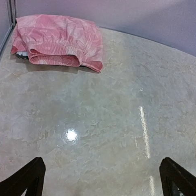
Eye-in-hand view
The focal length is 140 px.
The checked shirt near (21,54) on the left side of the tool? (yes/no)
yes
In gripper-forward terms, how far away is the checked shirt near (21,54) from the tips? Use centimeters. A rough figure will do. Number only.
32
